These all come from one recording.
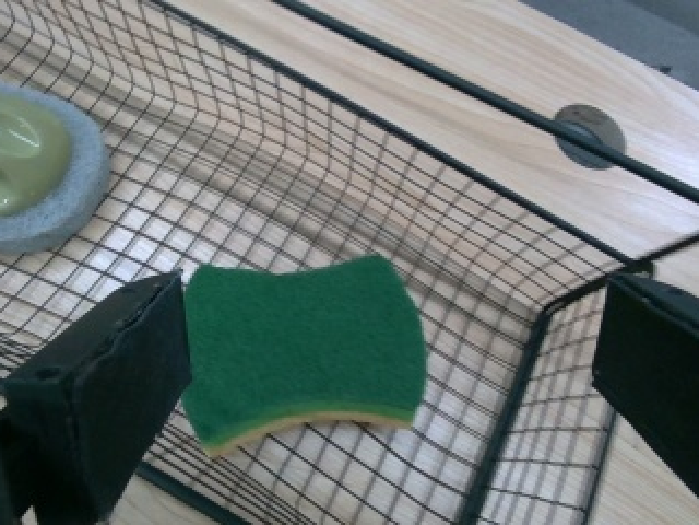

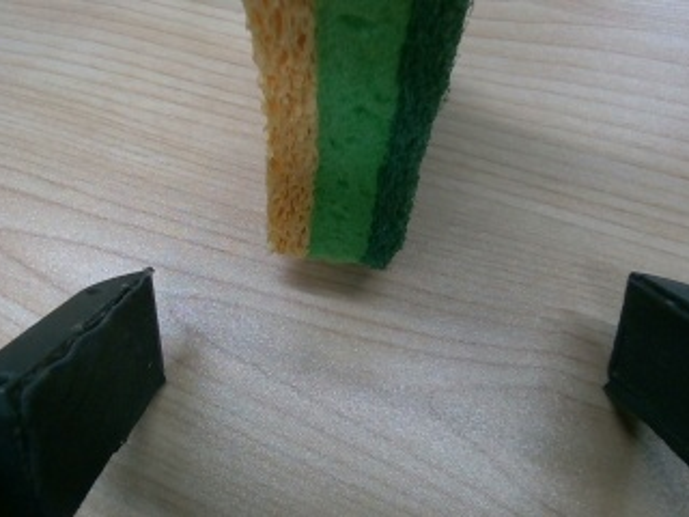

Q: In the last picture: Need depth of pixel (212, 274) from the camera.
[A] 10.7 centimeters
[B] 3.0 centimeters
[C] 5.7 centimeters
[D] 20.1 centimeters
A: [A]
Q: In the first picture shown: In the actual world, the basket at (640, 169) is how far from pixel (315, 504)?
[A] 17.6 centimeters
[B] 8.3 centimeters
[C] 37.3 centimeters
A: [A]
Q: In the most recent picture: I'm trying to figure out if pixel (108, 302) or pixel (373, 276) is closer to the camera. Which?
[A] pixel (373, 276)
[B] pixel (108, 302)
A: [B]
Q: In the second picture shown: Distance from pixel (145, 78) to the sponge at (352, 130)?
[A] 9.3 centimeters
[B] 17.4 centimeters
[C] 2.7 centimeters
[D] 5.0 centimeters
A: [A]
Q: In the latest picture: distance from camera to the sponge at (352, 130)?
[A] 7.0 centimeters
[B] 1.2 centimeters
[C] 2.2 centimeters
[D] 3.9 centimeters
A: [A]
